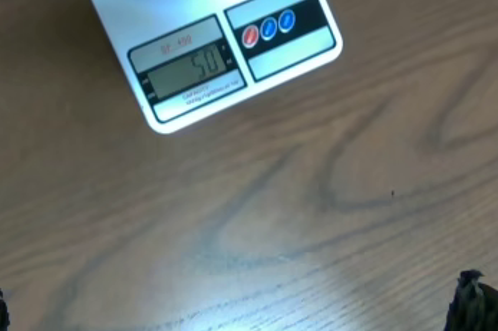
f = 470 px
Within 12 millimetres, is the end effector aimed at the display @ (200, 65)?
nope

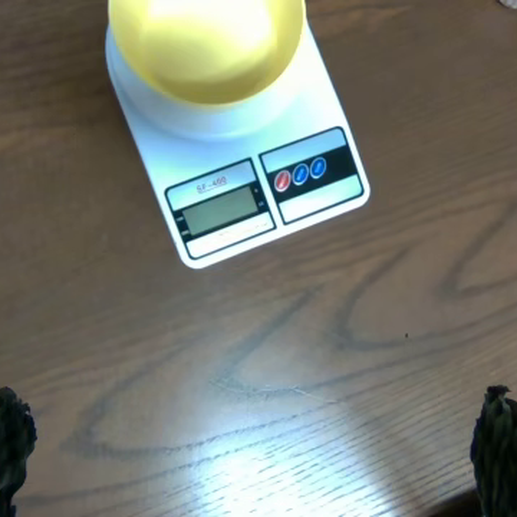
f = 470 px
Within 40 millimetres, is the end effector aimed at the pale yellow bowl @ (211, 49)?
nope

